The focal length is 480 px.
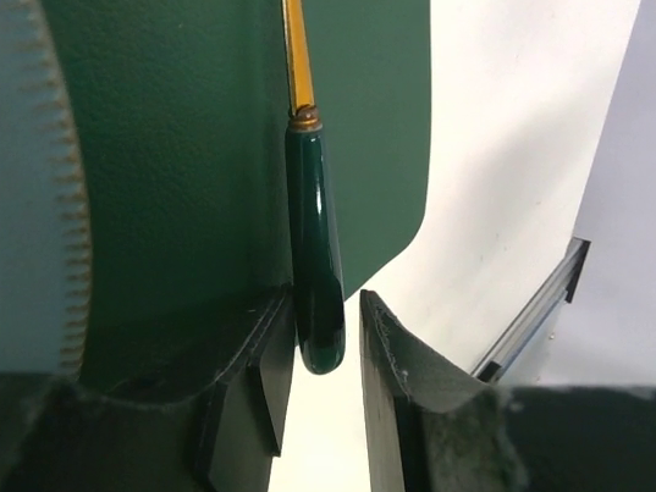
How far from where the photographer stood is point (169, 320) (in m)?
0.119

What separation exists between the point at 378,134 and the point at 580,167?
0.304 m

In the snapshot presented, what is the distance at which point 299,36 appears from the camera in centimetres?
10.6

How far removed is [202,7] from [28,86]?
4.4 cm

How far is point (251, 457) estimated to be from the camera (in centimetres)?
8.7

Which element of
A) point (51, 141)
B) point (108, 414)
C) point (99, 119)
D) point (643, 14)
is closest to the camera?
point (108, 414)

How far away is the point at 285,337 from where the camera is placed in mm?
128

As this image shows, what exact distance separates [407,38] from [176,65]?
0.081 meters

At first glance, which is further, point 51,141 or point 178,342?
point 178,342

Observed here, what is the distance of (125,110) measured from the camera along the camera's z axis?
0.091m

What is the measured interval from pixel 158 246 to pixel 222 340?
2.7cm

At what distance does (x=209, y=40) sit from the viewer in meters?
0.098

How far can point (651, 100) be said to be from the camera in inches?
16.66

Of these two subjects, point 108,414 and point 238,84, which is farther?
point 238,84

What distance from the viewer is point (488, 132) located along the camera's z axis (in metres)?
0.223

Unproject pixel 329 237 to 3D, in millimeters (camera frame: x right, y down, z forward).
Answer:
(0, -2, 126)

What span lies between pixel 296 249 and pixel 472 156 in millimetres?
127

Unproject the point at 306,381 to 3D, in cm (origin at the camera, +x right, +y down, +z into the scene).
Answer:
(-0.9, 5.3, 18.7)

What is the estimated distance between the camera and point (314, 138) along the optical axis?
0.114m

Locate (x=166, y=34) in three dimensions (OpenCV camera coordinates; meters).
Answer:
(-0.031, -0.040, 0.091)

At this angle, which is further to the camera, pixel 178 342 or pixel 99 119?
pixel 178 342

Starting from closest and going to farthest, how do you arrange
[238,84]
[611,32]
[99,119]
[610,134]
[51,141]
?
[51,141] < [99,119] < [238,84] < [611,32] < [610,134]

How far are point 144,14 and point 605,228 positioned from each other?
21.56 inches
